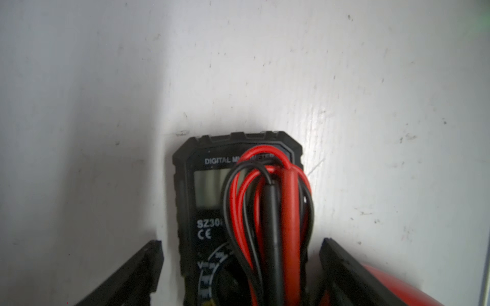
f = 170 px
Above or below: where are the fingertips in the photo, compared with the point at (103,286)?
above

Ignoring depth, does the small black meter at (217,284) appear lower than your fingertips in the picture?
yes

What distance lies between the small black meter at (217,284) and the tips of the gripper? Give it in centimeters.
2.0 cm

